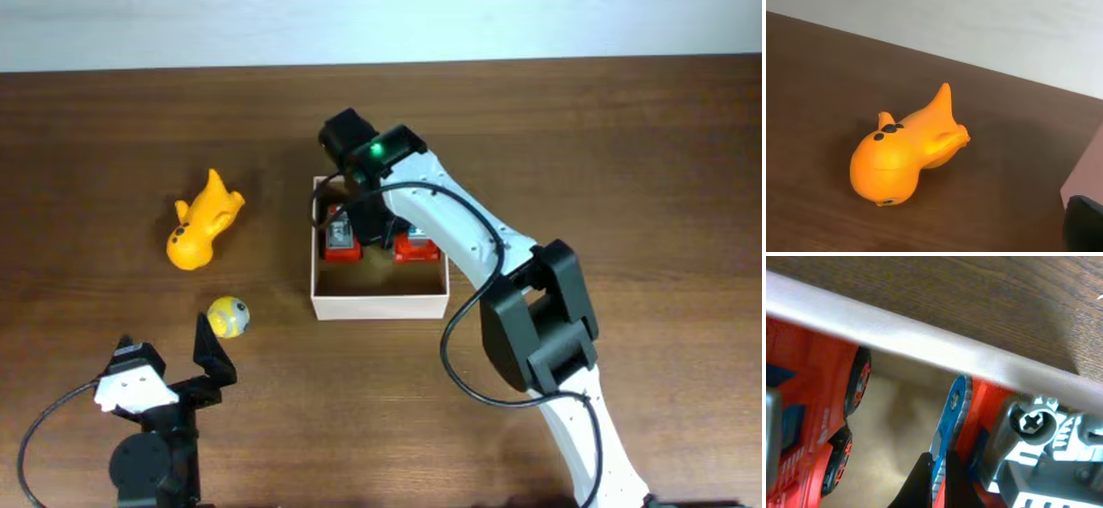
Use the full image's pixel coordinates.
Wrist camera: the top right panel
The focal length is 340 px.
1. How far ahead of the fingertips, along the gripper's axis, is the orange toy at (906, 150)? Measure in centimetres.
Approx. 16.9 cm
